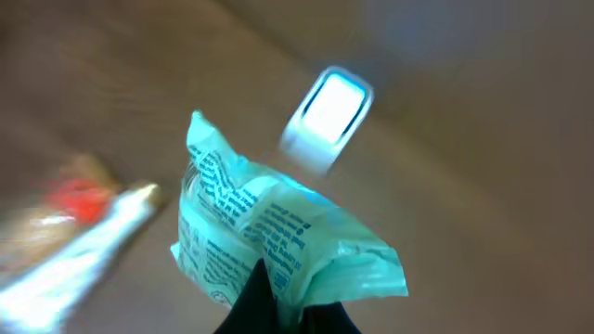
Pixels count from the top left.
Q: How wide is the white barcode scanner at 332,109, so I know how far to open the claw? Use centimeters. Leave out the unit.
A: 9.0
